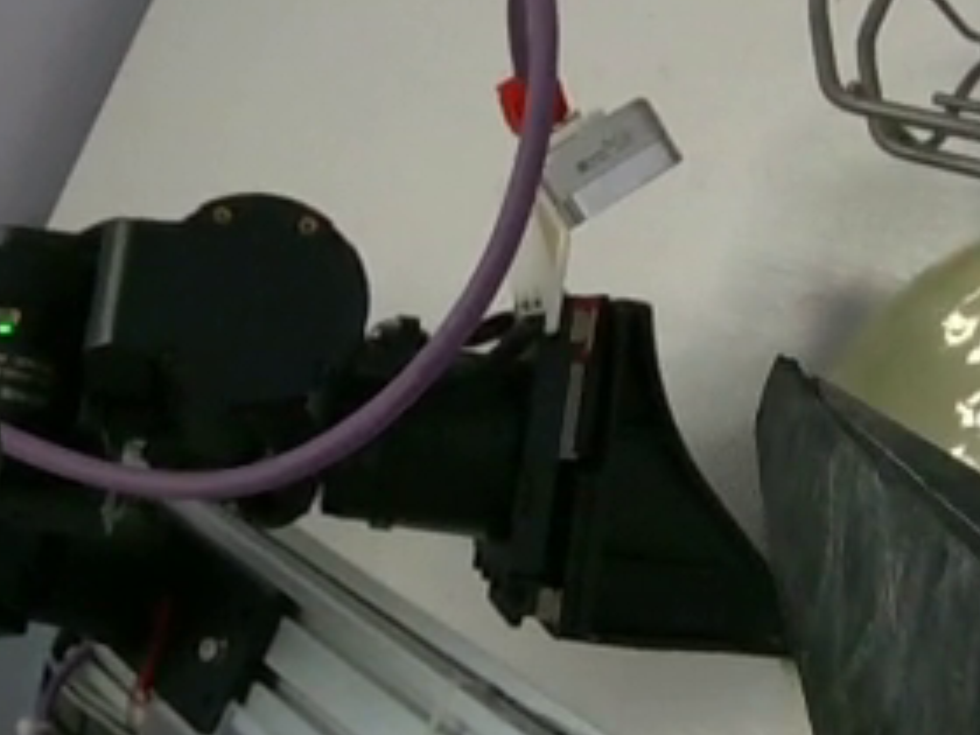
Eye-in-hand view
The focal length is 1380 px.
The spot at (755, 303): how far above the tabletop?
0.000 meters
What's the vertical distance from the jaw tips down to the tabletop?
0.310 meters
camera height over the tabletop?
0.410 meters
